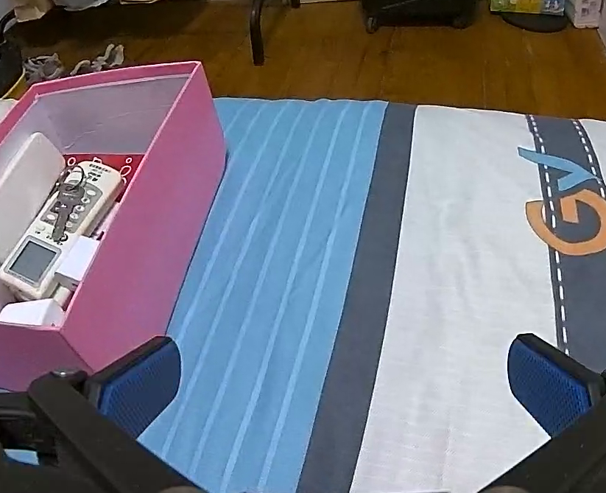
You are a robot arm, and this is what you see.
How far from the camera would you say the point at (308, 307) is? Tell me briefly.

Roughly 405 mm from the viewpoint.

How far from the camera would you say the striped bed cover at (461, 224) is? Tell me briefly.

Roughly 437 mm from the viewpoint.

How far from the camera would you say the point at (23, 152) is? Tell me briefly.

Roughly 491 mm from the viewpoint.

How far from the camera would you say the point at (46, 229) is? Tell me briefly.

Roughly 434 mm from the viewpoint.

How far from the camera would you say the point at (33, 266) is? Tell me briefly.

Roughly 415 mm from the viewpoint.

